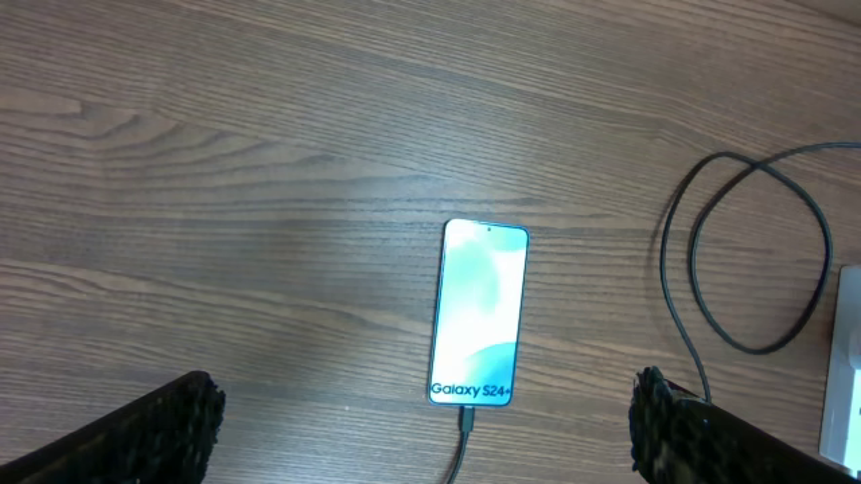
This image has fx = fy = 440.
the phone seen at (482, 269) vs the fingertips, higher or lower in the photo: higher
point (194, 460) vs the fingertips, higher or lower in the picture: lower
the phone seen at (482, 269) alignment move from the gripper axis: right by 1.7 inches, down by 4.5 inches
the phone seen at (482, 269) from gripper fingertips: 11.2 inches
